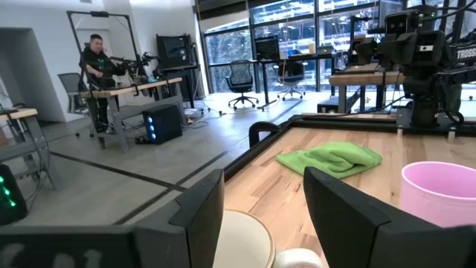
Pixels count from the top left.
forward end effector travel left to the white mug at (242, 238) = 55 mm
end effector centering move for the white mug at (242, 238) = left by 9 mm / down by 86 mm
